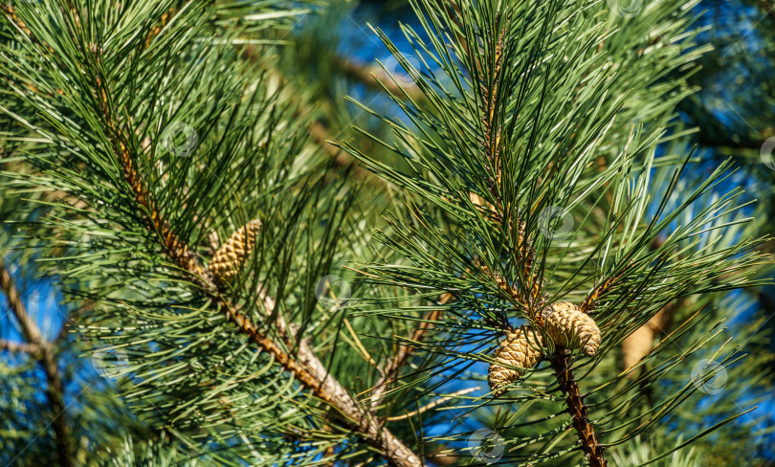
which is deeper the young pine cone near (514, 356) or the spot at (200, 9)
spot at (200, 9)
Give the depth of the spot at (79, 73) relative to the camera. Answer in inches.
32.2
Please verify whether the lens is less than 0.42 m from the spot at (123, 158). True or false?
False.
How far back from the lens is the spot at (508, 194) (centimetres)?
75.2
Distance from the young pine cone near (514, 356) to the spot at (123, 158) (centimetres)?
40.0
